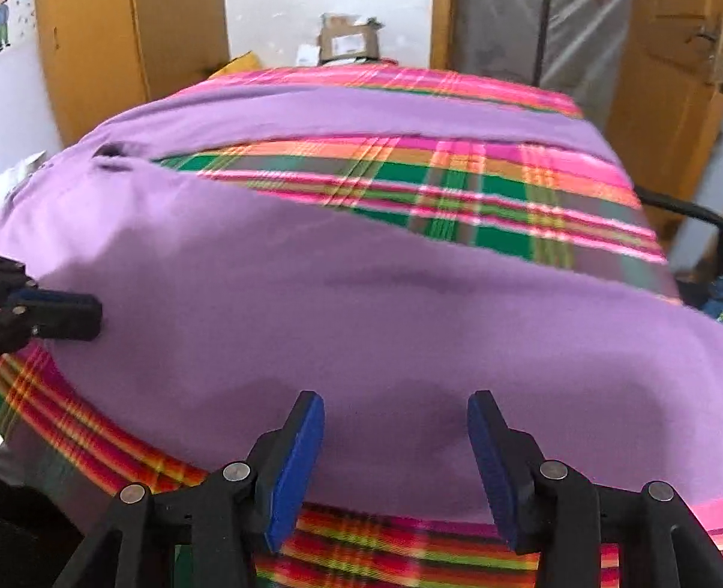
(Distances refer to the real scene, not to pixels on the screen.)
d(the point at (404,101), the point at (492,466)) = 40.9 cm.
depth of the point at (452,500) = 11.4 cm.
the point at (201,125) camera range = 38.9 cm.
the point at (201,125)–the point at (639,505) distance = 49.2 cm.
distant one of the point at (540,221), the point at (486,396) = The point at (540,221).
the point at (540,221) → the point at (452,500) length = 18.7 cm.
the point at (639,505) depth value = 5.4 cm.
